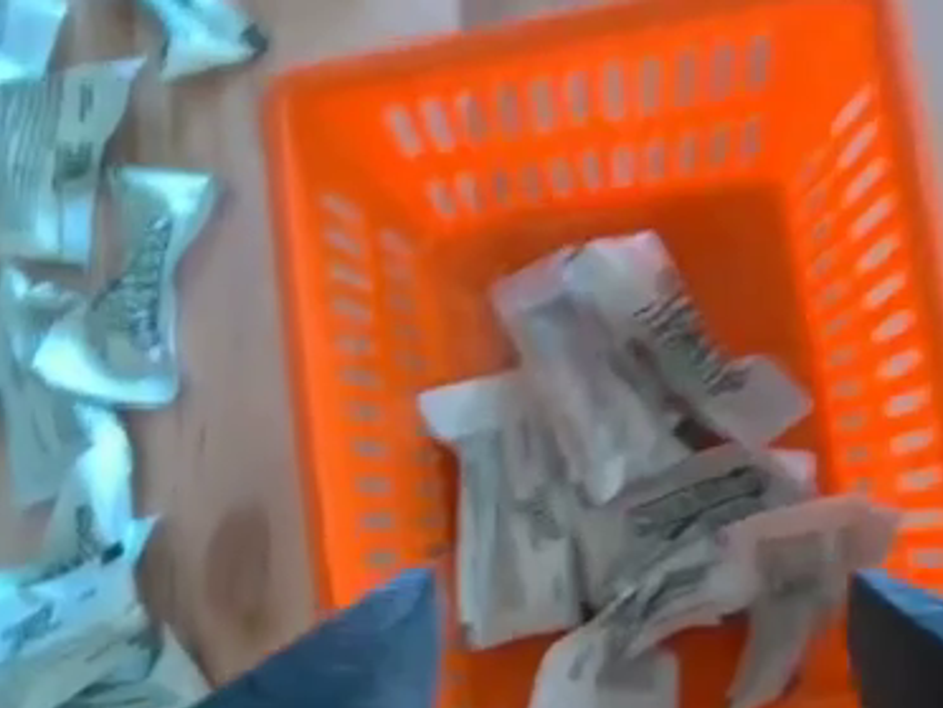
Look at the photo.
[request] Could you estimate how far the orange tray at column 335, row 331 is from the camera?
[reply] 0.155 metres
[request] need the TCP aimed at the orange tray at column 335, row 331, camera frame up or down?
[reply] up
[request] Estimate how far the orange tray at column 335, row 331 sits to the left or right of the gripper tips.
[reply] left: 0.055 metres
